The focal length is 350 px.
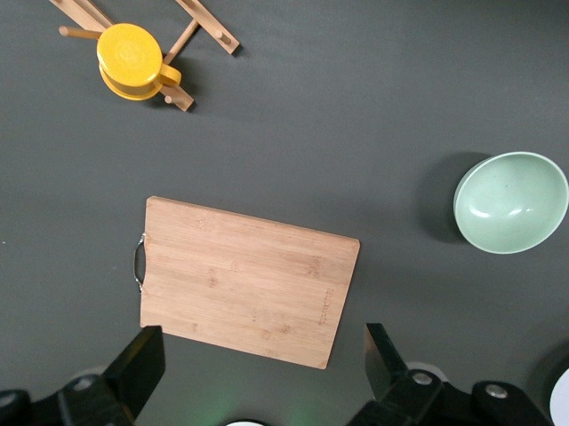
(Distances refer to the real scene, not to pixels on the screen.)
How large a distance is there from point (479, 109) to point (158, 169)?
0.46 metres

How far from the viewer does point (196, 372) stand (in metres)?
0.63

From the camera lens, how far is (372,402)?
89 millimetres

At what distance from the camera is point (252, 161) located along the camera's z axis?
0.51 m

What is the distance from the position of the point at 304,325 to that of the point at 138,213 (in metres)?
0.32

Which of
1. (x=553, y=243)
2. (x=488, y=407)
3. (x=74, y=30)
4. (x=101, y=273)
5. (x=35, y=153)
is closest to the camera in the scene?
(x=488, y=407)

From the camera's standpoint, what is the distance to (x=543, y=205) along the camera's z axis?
44.6 cm

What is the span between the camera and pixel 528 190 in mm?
460

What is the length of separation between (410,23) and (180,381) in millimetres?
688

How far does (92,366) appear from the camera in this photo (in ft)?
2.14

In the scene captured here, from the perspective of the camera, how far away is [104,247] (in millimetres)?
571

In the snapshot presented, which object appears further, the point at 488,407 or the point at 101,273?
the point at 101,273

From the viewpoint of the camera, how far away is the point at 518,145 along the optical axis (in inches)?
18.14

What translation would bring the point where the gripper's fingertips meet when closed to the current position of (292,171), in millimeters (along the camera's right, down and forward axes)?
(19, -128, 338)

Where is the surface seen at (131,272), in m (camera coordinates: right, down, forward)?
(-0.264, 0.094, 0.580)

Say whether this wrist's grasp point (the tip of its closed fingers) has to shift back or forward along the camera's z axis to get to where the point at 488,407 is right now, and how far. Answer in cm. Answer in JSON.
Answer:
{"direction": "back", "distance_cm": 7.4}

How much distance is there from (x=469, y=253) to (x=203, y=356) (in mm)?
478

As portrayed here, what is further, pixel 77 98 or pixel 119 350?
pixel 119 350

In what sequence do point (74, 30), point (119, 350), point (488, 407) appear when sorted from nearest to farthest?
point (488, 407) < point (74, 30) < point (119, 350)

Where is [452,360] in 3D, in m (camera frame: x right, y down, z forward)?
(0.275, 0.239, 0.567)

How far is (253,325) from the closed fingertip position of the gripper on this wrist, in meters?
0.43

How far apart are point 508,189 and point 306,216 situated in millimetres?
284

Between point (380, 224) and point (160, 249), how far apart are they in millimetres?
346

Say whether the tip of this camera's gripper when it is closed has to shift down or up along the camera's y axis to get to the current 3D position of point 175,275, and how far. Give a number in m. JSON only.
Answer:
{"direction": "down", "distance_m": 0.034}

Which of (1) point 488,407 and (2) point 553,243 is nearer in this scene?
(1) point 488,407

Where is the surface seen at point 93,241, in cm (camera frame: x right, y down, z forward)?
(-32.2, 4.2, 57.1)

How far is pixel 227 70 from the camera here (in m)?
0.47
